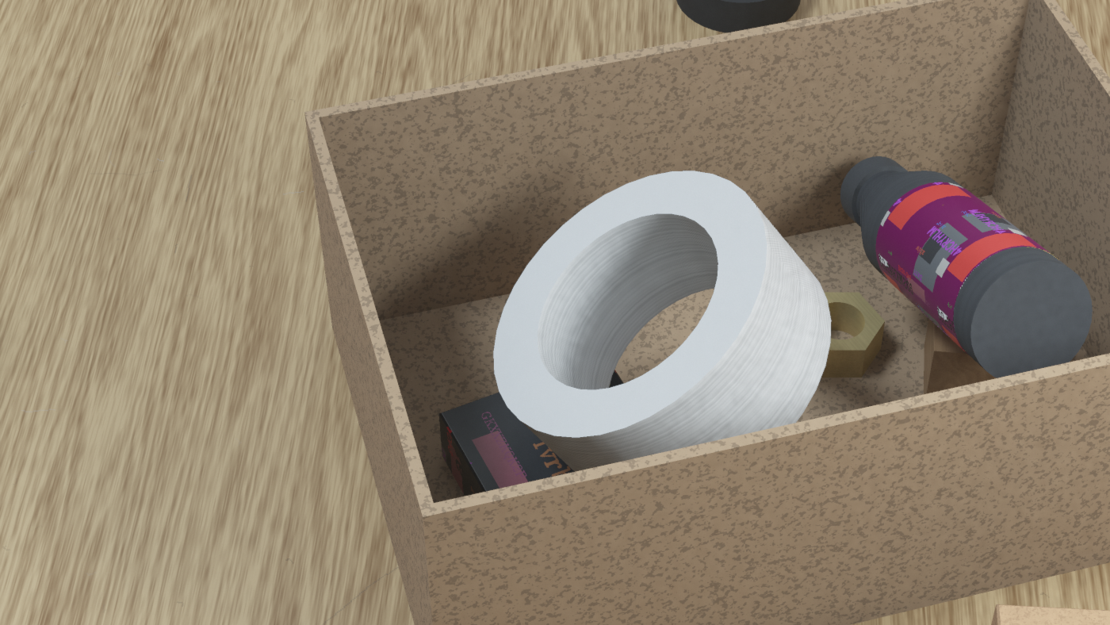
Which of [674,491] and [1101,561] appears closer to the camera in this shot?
[674,491]

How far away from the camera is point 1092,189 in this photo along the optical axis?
0.837 m

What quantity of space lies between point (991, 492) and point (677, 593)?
117 mm

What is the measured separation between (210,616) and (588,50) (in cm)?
35.5

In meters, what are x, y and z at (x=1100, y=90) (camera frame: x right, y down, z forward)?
(0.208, -0.085, 0.812)

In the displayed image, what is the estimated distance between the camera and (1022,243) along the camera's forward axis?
764 millimetres

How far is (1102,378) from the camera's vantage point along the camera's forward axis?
71.8 cm

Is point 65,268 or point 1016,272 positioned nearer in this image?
point 1016,272

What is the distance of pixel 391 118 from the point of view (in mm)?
813

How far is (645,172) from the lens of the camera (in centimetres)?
87.1

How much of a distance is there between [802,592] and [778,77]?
0.214 metres

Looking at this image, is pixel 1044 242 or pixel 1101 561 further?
pixel 1044 242

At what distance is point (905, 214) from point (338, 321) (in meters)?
0.228

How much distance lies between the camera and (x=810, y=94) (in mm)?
864

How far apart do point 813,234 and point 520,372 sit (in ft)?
0.668

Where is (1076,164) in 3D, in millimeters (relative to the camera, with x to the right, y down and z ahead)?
(208, -59, 847)

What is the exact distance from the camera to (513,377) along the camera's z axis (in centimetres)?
77.2

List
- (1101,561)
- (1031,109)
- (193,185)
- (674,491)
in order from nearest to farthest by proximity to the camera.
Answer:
(674,491) → (1101,561) → (1031,109) → (193,185)

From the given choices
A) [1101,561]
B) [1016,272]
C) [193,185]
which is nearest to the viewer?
[1016,272]

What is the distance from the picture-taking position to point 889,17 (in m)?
0.845

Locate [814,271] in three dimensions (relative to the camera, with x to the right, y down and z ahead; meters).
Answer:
(0.111, -0.017, 0.907)

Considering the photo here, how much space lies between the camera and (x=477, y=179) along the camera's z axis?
0.848m

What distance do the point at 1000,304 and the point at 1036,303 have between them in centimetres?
1.4
